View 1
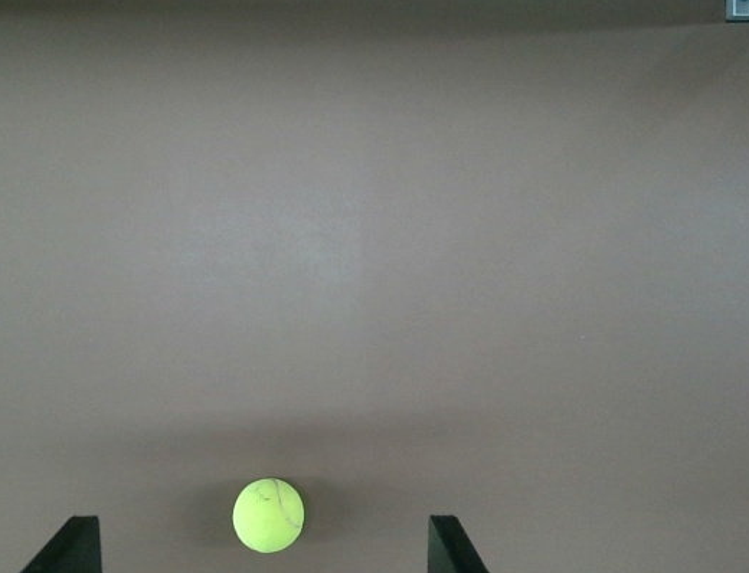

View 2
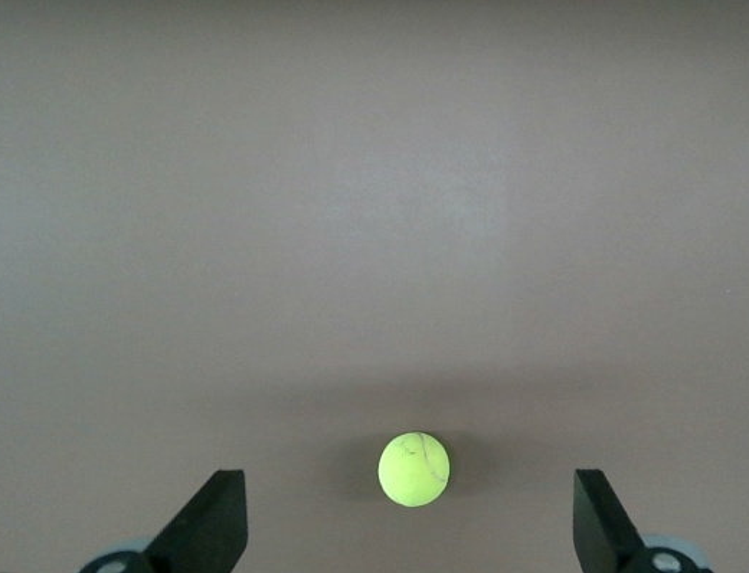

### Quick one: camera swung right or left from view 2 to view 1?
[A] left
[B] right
B

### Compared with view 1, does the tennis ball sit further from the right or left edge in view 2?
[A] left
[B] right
A

